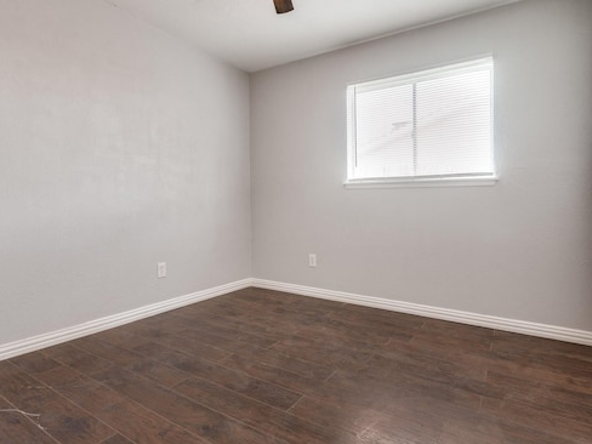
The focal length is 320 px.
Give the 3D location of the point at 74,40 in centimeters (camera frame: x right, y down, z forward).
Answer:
(-157, -129, 235)

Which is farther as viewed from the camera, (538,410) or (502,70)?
(502,70)

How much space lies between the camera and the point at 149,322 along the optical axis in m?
2.72

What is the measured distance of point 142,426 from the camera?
4.70 feet

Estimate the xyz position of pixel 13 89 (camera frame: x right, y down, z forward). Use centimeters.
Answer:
(-176, -84, 210)

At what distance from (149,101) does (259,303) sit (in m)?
2.05

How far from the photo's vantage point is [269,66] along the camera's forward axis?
11.6 feet

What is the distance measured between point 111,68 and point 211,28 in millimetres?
888

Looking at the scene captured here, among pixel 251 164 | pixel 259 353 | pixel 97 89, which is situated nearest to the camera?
pixel 259 353

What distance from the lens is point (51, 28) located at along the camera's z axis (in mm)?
2244

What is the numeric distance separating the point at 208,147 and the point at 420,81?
2111 millimetres

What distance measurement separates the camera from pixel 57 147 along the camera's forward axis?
2301 mm

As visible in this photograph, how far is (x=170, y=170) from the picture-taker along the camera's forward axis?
3.01m

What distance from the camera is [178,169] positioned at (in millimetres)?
3087

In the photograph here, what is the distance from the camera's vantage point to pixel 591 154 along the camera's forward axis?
202 centimetres

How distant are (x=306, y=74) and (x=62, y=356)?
3063 mm

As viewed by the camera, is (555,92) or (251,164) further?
(251,164)

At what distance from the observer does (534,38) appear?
2.17 m

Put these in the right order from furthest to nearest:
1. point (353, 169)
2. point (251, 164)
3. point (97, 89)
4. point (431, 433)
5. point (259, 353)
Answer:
point (251, 164), point (353, 169), point (97, 89), point (259, 353), point (431, 433)

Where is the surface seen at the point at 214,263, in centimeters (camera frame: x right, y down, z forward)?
(-84, 43, 345)

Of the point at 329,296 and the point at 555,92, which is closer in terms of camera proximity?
the point at 555,92

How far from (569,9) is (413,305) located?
7.96 feet

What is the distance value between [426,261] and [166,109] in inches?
104
